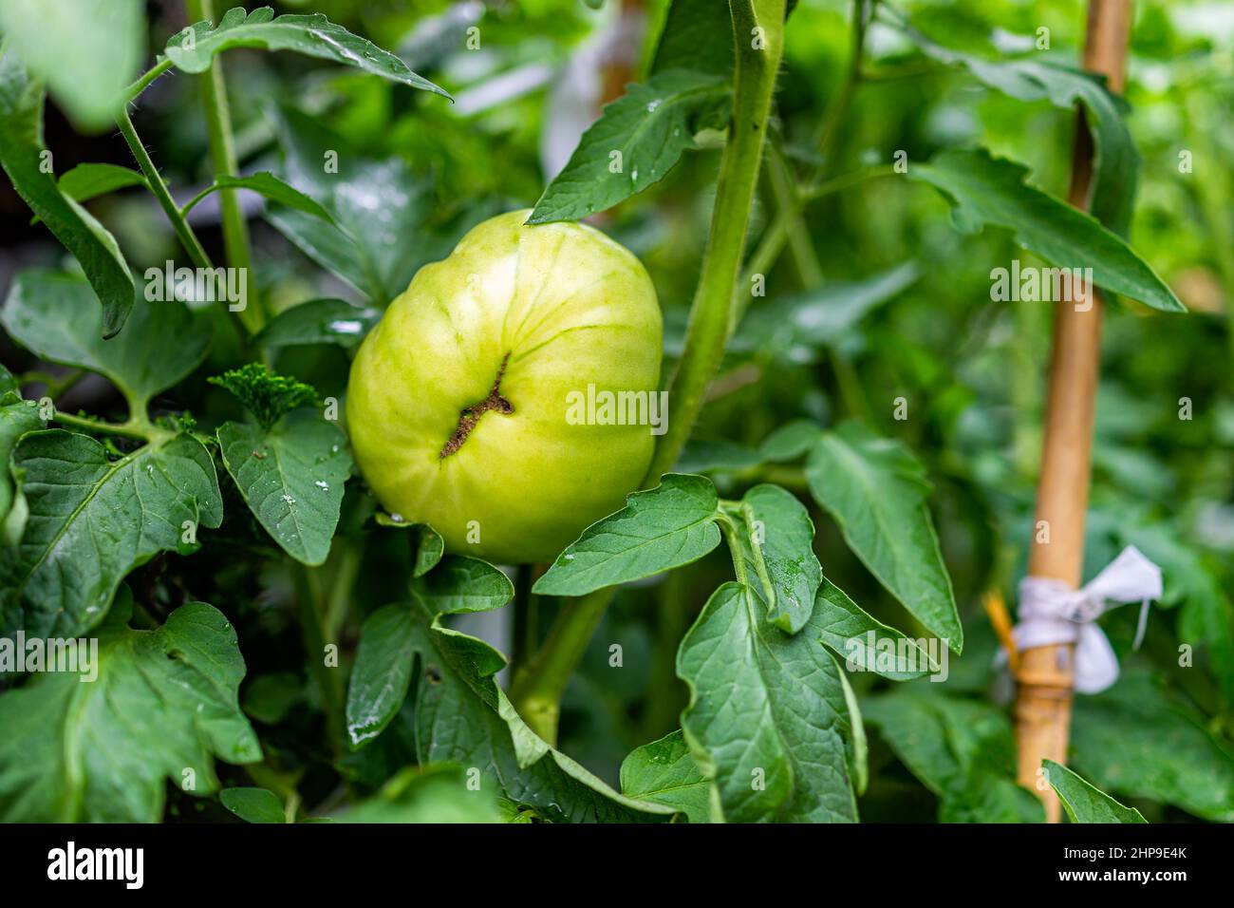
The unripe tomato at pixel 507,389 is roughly 92mm across.
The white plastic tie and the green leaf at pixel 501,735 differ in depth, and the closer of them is the green leaf.
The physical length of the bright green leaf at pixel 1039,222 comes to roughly 89mm.
